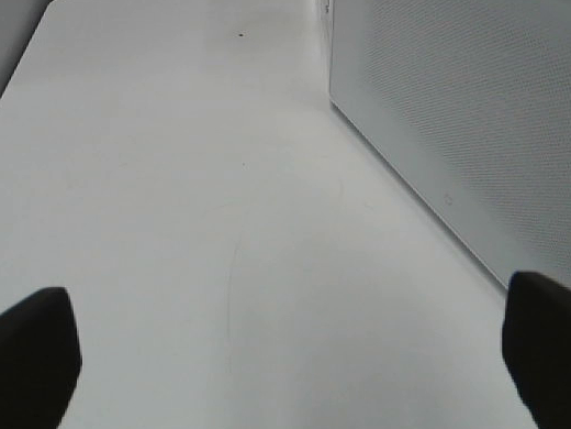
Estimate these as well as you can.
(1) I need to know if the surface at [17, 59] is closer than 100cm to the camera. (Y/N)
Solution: Y
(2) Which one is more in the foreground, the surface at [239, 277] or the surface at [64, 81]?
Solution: The surface at [239, 277]
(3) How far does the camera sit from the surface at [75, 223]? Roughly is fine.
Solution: Around 46cm
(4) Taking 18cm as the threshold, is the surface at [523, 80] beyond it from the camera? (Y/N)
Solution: Y
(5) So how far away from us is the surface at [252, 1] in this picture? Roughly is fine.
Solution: Around 68cm
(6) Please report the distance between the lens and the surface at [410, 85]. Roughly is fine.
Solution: Around 41cm
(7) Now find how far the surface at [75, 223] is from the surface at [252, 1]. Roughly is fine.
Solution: Around 38cm
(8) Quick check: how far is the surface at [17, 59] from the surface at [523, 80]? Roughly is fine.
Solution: Around 55cm
